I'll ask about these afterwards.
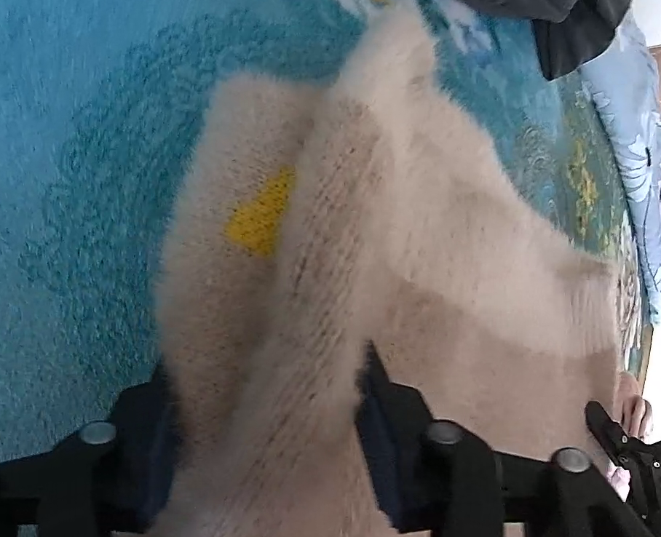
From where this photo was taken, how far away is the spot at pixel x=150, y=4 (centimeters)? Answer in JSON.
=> {"answer_cm": 12.7}
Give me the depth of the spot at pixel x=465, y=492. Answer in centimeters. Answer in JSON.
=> {"answer_cm": 6.8}
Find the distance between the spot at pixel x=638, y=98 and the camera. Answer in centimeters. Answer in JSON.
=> {"answer_cm": 53.9}
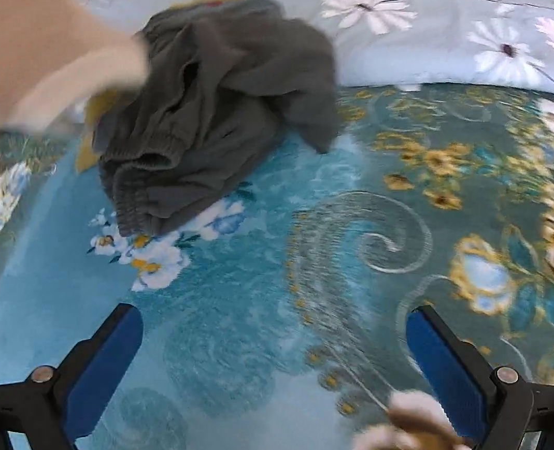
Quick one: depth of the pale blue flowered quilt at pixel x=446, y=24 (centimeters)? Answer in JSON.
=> {"answer_cm": 41.9}
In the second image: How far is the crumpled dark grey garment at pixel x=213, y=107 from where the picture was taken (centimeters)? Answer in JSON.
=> {"answer_cm": 33.4}
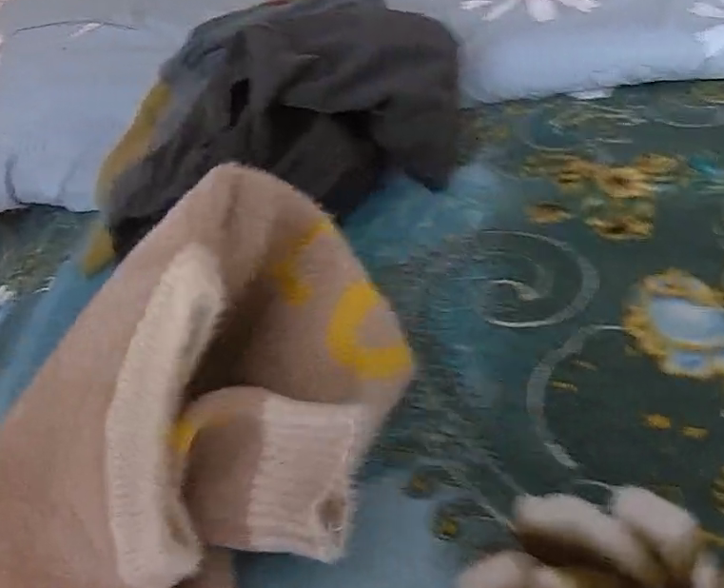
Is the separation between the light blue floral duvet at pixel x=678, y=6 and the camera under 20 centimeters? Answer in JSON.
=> {"answer": false}
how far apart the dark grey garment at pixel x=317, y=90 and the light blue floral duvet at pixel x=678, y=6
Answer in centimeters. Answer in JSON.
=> {"answer_cm": 38.3}
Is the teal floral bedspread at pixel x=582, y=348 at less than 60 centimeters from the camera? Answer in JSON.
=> {"answer": true}
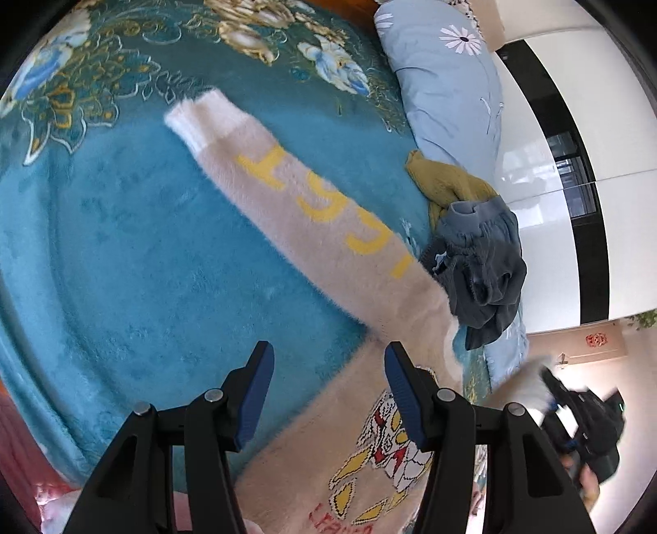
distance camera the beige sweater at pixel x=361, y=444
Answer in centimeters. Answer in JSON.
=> {"answer_cm": 22.0}
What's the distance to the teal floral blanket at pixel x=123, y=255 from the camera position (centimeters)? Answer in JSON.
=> {"answer_cm": 13.2}
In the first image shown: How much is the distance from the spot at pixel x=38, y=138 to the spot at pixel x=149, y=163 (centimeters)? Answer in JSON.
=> {"answer_cm": 3.7}
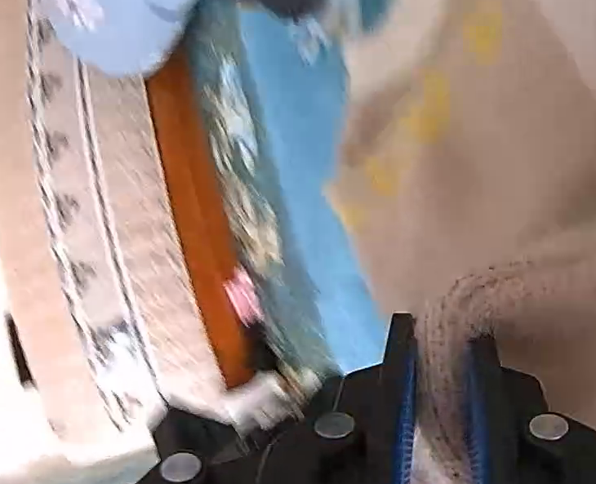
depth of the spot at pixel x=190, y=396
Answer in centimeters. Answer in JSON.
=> {"answer_cm": 114.5}
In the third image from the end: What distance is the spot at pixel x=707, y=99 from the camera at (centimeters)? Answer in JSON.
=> {"answer_cm": 46.7}
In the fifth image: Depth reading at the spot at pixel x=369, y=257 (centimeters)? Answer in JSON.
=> {"answer_cm": 33.3}
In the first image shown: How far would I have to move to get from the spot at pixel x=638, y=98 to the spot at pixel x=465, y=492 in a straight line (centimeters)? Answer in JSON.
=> {"answer_cm": 72.4}
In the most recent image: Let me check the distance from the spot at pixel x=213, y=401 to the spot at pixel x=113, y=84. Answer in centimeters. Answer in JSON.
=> {"answer_cm": 80.6}
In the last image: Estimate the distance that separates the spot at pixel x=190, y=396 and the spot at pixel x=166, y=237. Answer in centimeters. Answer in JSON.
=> {"answer_cm": 37.4}
